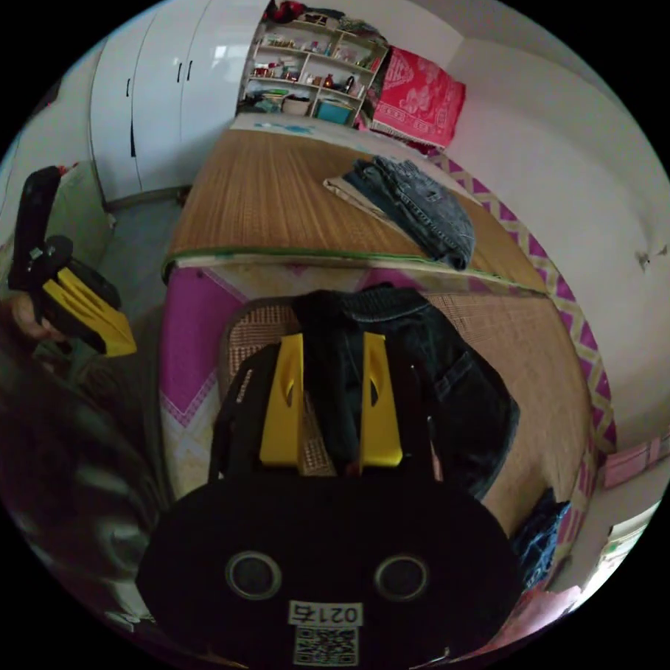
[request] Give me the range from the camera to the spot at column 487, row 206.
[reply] about 170.8cm
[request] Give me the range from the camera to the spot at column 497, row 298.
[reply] about 61.6cm
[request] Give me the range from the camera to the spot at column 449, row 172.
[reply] about 196.1cm
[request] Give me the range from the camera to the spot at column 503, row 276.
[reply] about 75.8cm
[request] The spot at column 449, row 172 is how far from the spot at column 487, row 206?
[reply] about 74.7cm
